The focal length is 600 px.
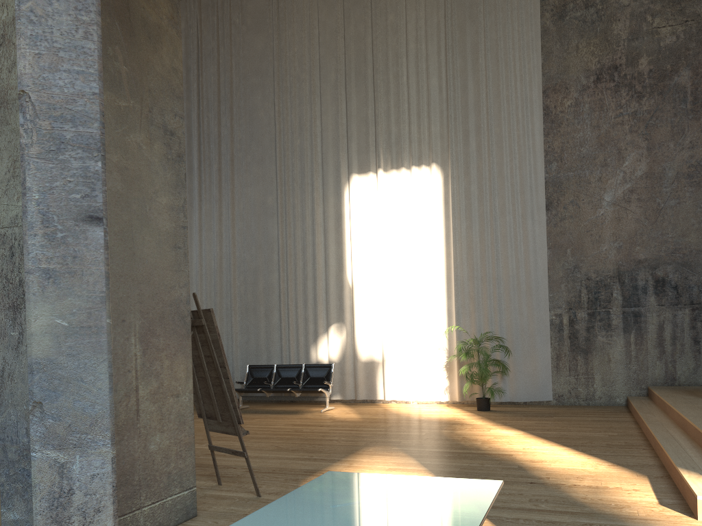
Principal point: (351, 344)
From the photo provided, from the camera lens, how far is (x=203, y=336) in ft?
15.8

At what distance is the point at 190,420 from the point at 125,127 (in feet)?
6.62

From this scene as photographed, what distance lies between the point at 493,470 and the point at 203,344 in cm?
287

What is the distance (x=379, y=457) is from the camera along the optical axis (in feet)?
21.0

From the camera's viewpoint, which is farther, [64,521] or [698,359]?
[698,359]

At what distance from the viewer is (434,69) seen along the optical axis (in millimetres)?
11000

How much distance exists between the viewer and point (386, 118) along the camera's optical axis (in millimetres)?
11368

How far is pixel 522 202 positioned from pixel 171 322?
26.1 feet

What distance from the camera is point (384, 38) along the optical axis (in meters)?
11.4

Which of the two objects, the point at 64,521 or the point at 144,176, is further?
the point at 144,176

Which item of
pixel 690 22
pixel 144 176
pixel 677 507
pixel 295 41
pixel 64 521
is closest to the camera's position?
pixel 64 521

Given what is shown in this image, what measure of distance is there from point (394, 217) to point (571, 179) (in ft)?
10.4

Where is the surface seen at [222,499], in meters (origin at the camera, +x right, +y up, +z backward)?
(-1.04, -1.26, -4.87)

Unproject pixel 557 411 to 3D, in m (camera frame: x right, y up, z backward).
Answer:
(3.30, -1.08, -9.64)

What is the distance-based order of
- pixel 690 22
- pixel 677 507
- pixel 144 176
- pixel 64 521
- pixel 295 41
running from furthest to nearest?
pixel 295 41, pixel 690 22, pixel 677 507, pixel 144 176, pixel 64 521

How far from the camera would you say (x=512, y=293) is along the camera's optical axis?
10574 millimetres

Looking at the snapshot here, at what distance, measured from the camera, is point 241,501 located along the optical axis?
4.81 meters

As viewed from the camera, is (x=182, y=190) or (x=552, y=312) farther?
(x=552, y=312)

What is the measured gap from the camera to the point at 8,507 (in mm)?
3596

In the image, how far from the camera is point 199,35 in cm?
1274

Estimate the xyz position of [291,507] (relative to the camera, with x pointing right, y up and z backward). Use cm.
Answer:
(-26, -70, -260)

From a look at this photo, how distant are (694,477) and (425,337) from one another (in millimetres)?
6892

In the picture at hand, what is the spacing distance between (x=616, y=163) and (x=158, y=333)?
29.1 ft
